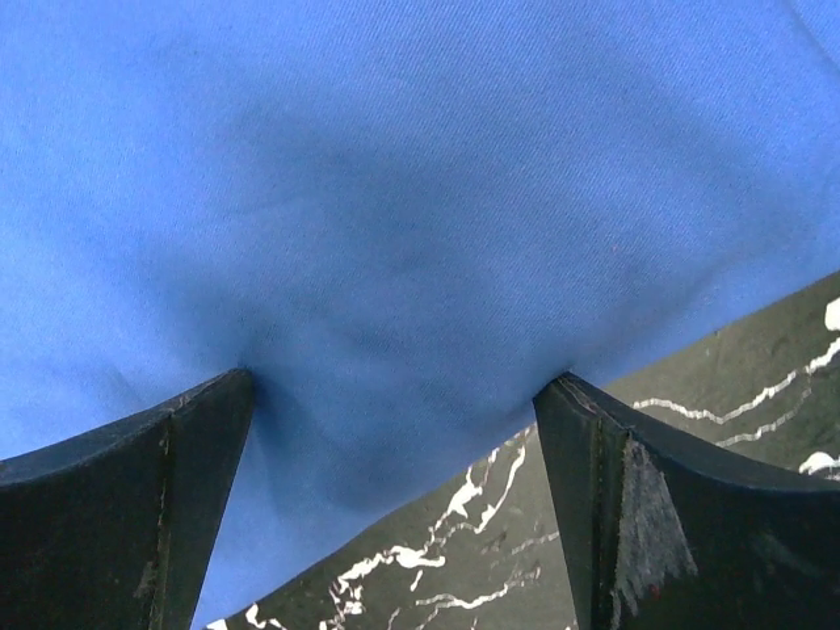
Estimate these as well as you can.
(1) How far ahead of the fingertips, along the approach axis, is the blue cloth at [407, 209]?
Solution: 0.8 inches
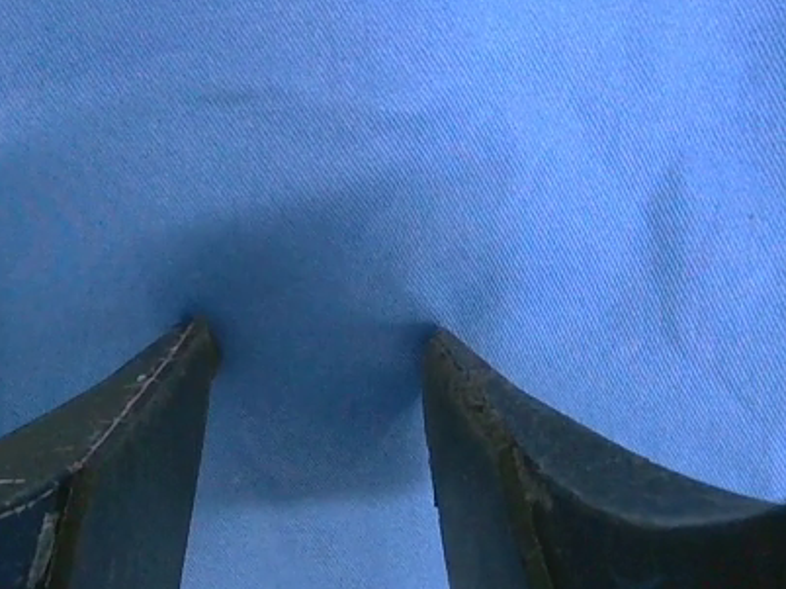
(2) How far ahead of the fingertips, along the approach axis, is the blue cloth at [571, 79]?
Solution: 1.1 inches
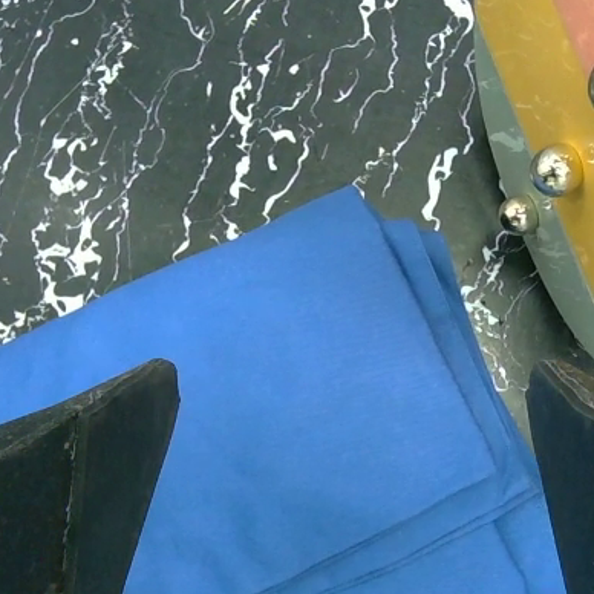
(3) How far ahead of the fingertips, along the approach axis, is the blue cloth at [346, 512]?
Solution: 1.1 inches
